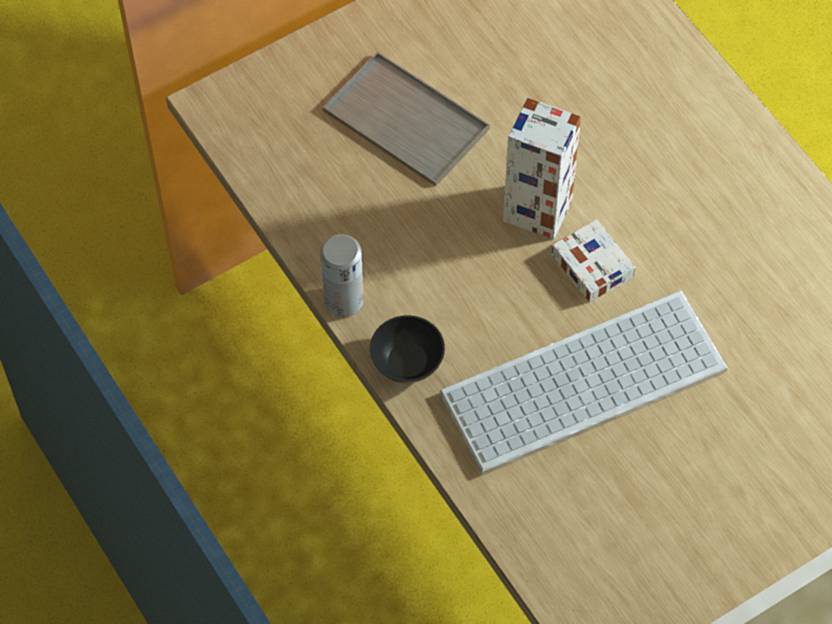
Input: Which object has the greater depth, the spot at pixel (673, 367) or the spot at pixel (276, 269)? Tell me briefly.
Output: That's the spot at pixel (276, 269).
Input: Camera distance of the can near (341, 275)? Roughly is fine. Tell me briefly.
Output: Maybe 2.9 meters.
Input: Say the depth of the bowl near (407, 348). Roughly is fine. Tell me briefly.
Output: Depth: 2.9 meters.
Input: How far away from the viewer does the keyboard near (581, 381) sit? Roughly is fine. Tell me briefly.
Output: Close to 2.9 meters.
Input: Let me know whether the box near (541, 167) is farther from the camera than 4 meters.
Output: No
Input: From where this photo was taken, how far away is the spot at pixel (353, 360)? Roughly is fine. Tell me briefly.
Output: Approximately 2.9 meters.
